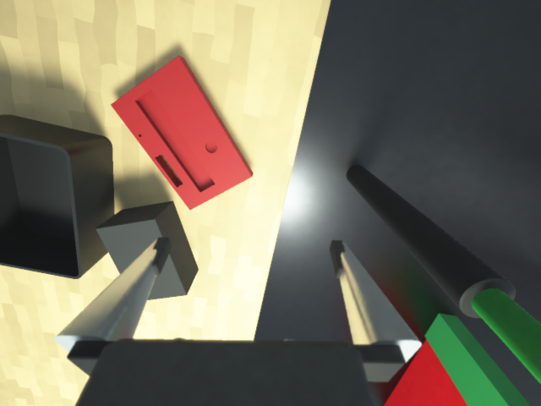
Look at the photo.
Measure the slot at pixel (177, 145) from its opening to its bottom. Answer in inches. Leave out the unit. 0.4
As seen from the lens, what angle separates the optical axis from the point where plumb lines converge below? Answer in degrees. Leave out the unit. 23
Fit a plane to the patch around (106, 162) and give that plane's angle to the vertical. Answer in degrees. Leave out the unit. 0
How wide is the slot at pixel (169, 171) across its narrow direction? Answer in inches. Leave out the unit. 0.5
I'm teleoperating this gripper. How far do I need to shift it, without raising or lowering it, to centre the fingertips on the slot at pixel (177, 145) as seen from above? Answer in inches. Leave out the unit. 4.8
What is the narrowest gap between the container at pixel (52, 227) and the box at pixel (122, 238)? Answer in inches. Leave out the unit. 0.5
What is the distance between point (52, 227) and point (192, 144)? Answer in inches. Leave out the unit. 11.4
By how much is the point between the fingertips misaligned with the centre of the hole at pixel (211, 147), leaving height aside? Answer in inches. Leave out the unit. 3.0
